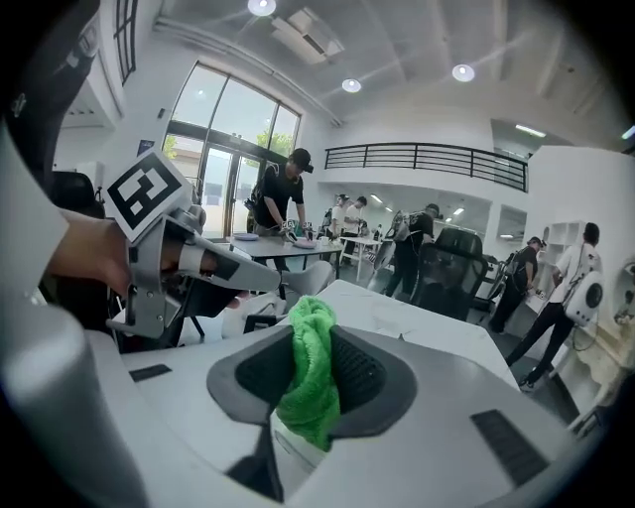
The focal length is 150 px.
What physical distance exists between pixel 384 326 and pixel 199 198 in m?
4.071

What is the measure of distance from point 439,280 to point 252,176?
14.892 feet

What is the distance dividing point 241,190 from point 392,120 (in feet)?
16.275

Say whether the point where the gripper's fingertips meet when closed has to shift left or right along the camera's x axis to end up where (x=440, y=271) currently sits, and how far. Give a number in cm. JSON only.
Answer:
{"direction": "right", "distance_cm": 87.5}

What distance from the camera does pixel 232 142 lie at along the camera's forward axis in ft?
9.664

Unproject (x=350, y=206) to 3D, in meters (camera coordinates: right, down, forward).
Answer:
(0.772, -1.023, 3.252)

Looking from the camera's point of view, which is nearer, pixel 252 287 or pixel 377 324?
pixel 252 287

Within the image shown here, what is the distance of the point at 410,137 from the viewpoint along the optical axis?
126.38 inches

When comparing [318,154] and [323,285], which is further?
[318,154]

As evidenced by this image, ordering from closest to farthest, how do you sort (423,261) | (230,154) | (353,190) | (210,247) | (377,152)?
(210,247)
(423,261)
(230,154)
(377,152)
(353,190)

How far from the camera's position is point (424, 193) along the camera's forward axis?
3531 mm

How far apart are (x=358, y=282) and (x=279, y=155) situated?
13.893 feet

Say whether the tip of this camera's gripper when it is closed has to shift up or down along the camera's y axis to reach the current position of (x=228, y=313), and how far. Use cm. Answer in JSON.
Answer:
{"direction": "down", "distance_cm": 29.3}

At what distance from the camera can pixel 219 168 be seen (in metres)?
3.049

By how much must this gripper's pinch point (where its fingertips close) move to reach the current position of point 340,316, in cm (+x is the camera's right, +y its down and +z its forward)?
(8.1, 14.1, 32.6)

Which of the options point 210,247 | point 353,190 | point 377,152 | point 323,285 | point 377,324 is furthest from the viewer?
point 353,190

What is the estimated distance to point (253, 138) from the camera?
3365 millimetres

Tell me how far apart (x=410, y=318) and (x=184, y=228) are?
62.1 cm

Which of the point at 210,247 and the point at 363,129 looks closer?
the point at 210,247

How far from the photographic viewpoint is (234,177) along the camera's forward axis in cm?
335.3

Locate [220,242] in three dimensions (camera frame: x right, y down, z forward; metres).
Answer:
(-2.493, -0.251, 3.520)

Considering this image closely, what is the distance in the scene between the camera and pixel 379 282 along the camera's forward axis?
3.043 m

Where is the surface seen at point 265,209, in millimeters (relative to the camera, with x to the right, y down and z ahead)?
(-554, -461, 1548)

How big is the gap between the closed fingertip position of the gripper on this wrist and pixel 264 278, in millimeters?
71

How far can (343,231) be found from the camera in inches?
131.60

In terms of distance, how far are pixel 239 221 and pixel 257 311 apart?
381.0 cm

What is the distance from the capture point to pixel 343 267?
3.539m
